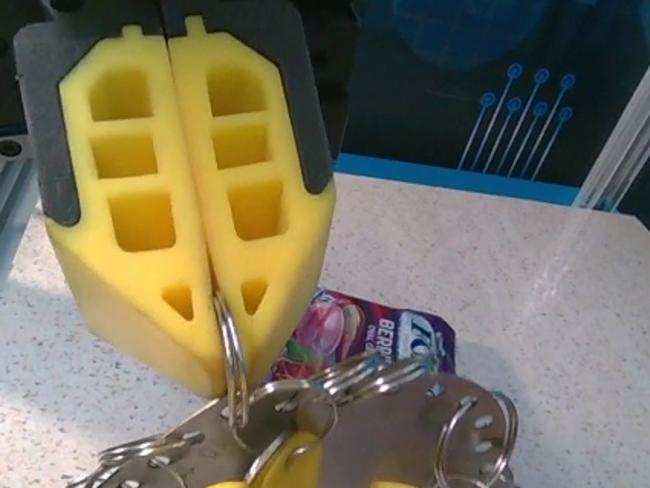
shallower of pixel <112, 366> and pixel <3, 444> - Pixel <3, 444>
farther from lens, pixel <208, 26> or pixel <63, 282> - Pixel <63, 282>
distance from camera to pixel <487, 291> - 565 mm
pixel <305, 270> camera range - 108 mm
